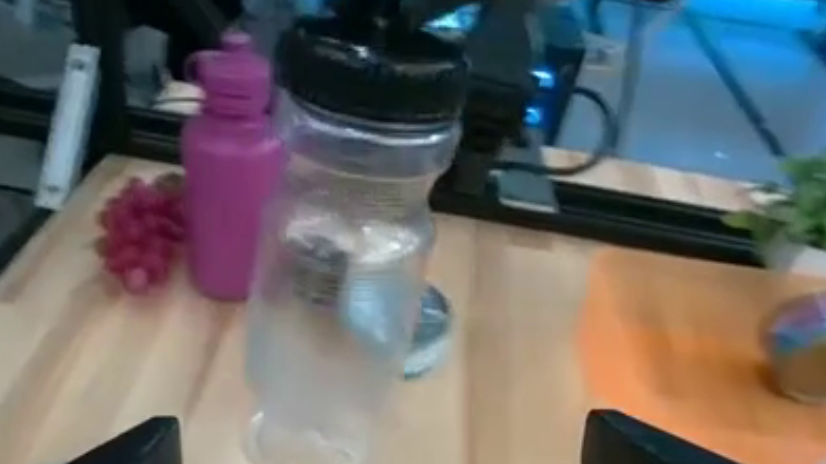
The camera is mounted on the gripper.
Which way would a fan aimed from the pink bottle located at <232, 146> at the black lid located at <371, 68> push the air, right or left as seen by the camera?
right

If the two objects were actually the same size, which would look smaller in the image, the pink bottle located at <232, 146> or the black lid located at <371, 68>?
the pink bottle

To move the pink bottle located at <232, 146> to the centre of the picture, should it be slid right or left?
right

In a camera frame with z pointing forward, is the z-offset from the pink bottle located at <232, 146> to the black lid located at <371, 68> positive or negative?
negative

